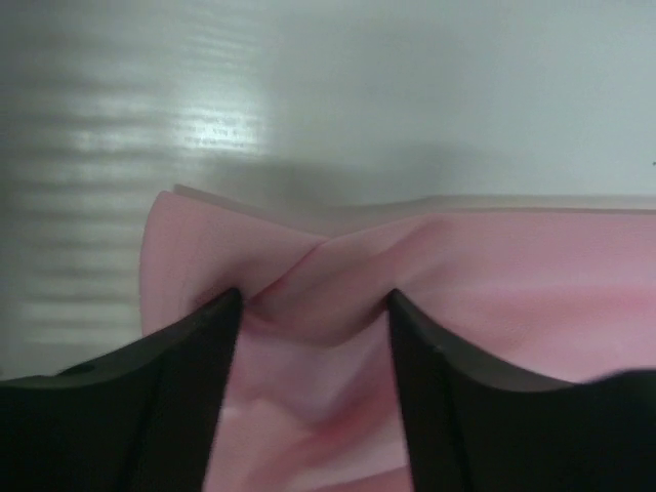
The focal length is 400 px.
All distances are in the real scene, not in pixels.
The estimated distance from the spot at pixel (189, 94) to the spot at pixel (421, 374) is 11.1 cm.
Measured from the camera, the spot at pixel (607, 357) is 19.0 cm away.
The spot at pixel (189, 94) lies at roughly 13.0 cm from the camera.
From the viewpoint of this photo, the spot at pixel (202, 458) is 9.9 cm away.
The spot at pixel (592, 297) sits 17.9 cm from the camera.
The estimated distance from the spot at pixel (98, 373) to the spot at pixel (607, 357) is 21.3 cm.
